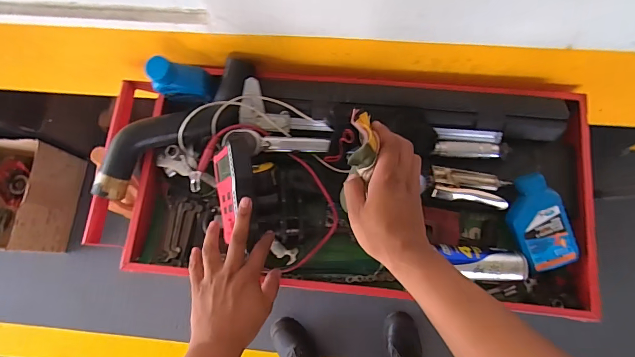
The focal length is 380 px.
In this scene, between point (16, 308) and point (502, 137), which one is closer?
point (502, 137)

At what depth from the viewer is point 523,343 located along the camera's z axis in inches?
12.25

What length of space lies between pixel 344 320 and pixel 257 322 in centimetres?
88.1

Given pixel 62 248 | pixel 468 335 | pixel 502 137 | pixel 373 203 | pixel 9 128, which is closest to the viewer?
pixel 468 335

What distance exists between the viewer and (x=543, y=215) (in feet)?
1.79

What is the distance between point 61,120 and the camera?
4.038 feet

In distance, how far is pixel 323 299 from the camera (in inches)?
51.67

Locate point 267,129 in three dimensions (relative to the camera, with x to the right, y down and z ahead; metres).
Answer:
(-0.080, -0.079, 0.608)

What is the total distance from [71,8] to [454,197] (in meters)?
0.62

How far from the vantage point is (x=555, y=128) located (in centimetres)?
57.5

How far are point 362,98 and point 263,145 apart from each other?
0.561 ft

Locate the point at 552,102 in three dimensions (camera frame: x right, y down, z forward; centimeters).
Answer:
(35.4, -11.5, 56.8)

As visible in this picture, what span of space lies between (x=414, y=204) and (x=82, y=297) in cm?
140.8

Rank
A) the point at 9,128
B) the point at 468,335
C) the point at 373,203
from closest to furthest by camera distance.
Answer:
the point at 468,335
the point at 373,203
the point at 9,128

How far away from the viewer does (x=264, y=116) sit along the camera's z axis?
59.4cm

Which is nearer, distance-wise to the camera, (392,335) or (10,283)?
(392,335)

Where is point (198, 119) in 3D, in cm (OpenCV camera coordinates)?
(-19.5, -9.7, 61.8)

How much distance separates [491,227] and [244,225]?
38.0 cm

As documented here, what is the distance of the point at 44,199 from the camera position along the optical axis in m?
1.21

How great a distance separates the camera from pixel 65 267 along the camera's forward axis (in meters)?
1.36

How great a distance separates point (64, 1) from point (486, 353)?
26.93 inches

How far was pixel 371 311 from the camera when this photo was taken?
1232 mm

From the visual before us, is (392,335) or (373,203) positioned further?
(392,335)
